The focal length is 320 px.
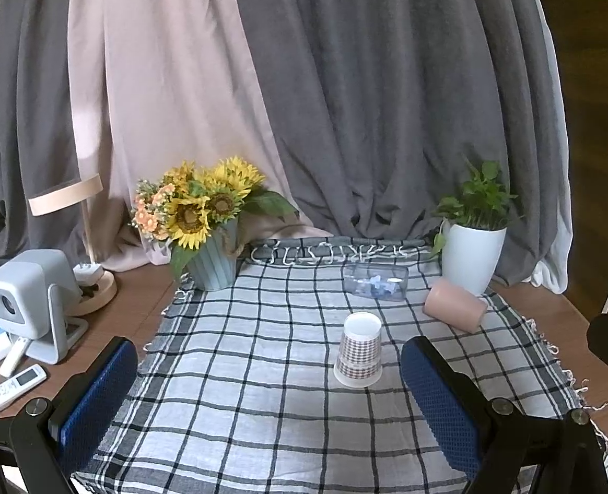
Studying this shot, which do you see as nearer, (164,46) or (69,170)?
(164,46)

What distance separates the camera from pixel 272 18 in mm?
563

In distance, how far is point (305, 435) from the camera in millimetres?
361

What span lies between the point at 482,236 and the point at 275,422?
0.49 meters

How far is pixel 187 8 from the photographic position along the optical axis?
1.742 feet

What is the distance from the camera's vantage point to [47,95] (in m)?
0.59

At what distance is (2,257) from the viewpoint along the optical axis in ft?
2.48

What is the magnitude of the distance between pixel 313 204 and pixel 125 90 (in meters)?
0.55

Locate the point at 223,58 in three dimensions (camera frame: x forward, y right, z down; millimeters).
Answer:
(597, -165, -413)

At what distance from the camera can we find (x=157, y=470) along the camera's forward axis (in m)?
0.29

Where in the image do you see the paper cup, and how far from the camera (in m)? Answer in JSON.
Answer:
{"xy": [358, 350], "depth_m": 0.415}

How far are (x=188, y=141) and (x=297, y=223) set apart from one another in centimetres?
34.3

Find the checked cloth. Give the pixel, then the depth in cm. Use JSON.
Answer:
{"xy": [252, 415], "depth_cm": 39.1}

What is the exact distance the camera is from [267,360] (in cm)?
49.2

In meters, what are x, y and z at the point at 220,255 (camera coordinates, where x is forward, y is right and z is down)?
(0.652, -0.174, 0.018)

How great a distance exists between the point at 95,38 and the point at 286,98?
517mm

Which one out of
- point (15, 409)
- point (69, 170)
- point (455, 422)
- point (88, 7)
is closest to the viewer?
point (455, 422)

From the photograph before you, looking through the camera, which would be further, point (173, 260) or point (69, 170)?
point (69, 170)

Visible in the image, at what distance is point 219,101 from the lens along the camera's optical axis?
2.104 ft
